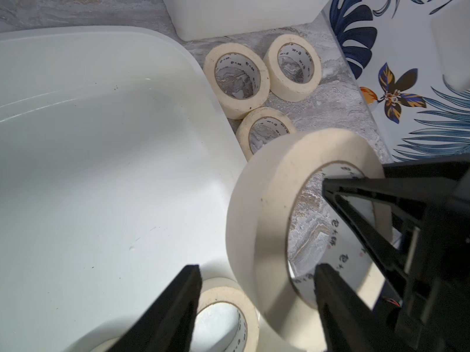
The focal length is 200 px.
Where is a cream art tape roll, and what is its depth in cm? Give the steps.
Position in the image: (229, 57)
Opposite edges: (222, 44), (254, 108)
Span in the image = √((254 − 222)² + (108 − 44)²) = 72 px
Physical span ≈ 11.4 cm
Depth = focal length × physical span / span in the image = 200 × 11.4 / 72 = 31.7 cm
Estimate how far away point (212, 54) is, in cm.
31.9
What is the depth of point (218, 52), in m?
0.32
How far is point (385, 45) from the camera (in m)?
0.45
